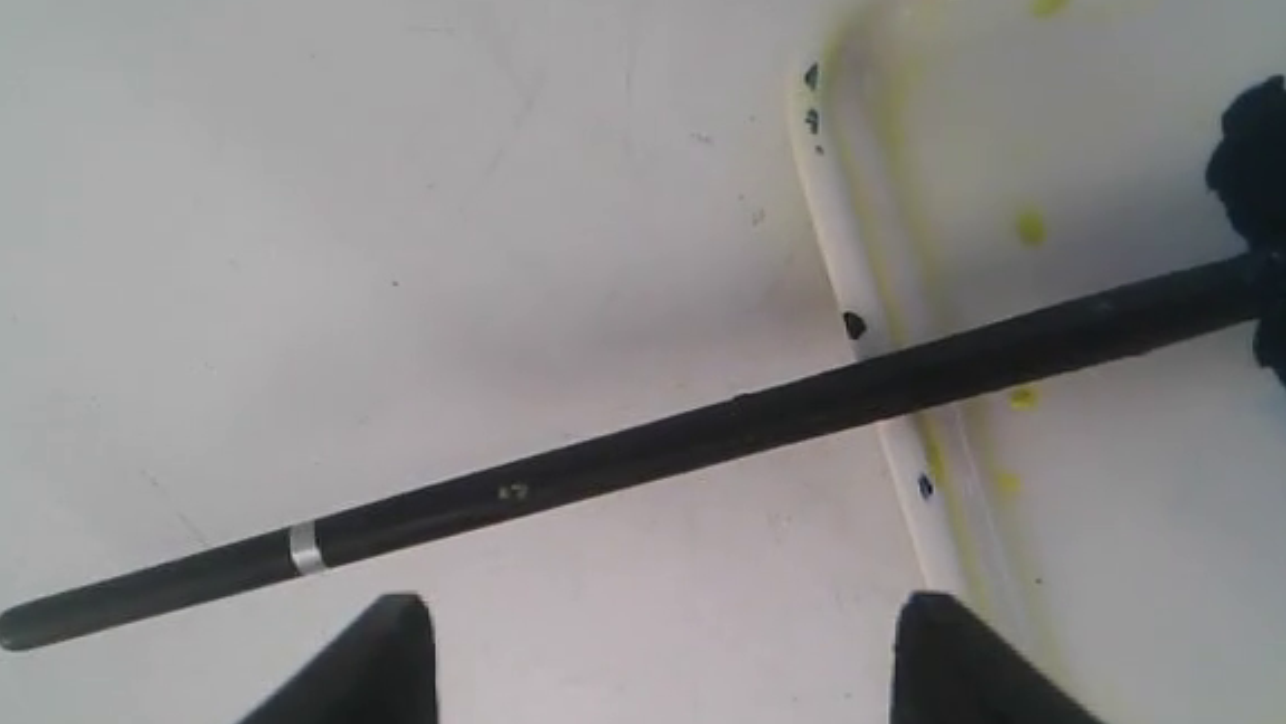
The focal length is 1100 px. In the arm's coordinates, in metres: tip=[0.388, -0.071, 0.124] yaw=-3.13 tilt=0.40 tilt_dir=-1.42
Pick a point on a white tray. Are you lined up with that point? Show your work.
White tray: at (869, 343)
Spot straight below the gripper: (688, 554)
Offset right in the image: about 0.035 m
Offset up in the image: about 0.043 m
Image right, in the arm's axes = (cos(yaw), sin(yaw)) = (cos(-3.13), sin(-3.13)) = (-1.000, -0.012)
Image up, in the arm's axes = (-sin(yaw), cos(yaw)) = (0.012, -1.000)
Move = offset right * image right + offset up * image up = 0.035 * (-1.000, -0.012) + 0.043 * (0.012, -1.000) = (-0.034, -0.043) m
New position = tip + move = (0.388, -0.071) + (-0.034, -0.043) = (0.354, -0.114) m
Distance to move = sqrt((-0.034)^2 + (-0.043)^2) = 0.055 m
Lined up (within 0.02 m)? 0.055 >= 0.02, so no
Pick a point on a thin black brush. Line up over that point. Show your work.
Thin black brush: at (677, 439)
Spot straight below the gripper: (688, 554)
Offset right in the image: about -0.001 m
Offset up in the image: about 0.024 m
Image right, in the arm's axes = (cos(yaw), sin(yaw)) = (cos(-3.13), sin(-3.13)) = (-1.000, -0.012)
Image up, in the arm's axes = (-sin(yaw), cos(yaw)) = (0.012, -1.000)
Move = offset right * image right + offset up * image up = -0.001 * (-1.000, -0.012) + 0.024 * (0.012, -1.000) = (0.001, -0.024) m
New position = tip + move = (0.388, -0.071) + (0.001, -0.024) = (0.389, -0.095) m
Distance to move = sqrt(0.001^2 + (-0.024)^2) = 0.024 m
Lined up to begin with (within 0.02 m)? 0.024 >= 0.02, so no
